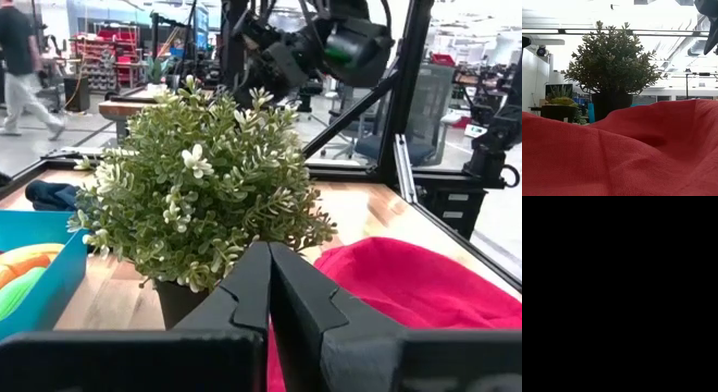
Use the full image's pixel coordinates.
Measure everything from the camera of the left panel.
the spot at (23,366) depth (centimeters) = 3
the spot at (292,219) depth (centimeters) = 23
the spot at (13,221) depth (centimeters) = 38
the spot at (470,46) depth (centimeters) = 403
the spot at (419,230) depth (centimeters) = 59
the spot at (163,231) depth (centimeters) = 22
